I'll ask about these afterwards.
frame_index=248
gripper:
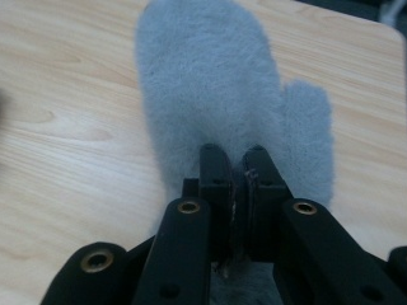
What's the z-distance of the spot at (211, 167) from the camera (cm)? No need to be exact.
That's 9cm.

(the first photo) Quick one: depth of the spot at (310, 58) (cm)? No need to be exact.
27cm.

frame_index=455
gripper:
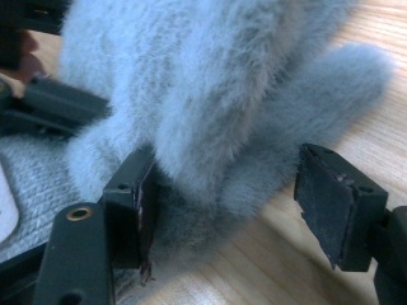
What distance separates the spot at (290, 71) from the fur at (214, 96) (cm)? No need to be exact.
Somewhere around 4cm.

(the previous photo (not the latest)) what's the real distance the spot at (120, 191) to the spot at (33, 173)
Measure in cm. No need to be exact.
Somewhere around 6cm.

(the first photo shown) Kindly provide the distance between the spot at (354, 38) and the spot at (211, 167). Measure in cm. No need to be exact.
Around 29cm, point to point.

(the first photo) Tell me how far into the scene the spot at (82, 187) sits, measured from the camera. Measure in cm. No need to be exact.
Depth: 19cm.

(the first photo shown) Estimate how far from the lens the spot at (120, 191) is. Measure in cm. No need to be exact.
The camera is 19cm from the spot at (120, 191).

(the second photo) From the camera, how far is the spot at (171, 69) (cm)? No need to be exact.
Roughly 8cm from the viewpoint.

